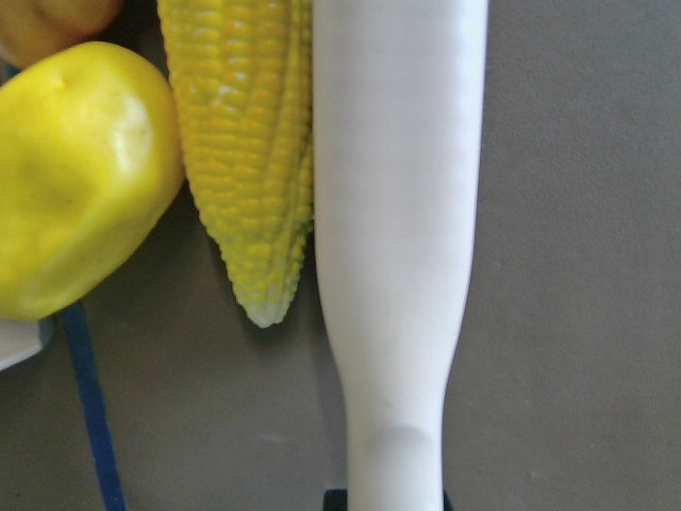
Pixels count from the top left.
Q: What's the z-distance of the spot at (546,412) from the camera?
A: 17.8 cm
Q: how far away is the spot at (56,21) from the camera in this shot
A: 14.4 cm
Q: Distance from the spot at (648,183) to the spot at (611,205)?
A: 1.3 cm
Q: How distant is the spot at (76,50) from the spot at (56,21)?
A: 2.0 cm
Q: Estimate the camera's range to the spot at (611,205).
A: 16.3 cm
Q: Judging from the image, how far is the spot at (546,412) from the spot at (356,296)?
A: 11.2 cm
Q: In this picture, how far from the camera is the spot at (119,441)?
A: 19.9 cm
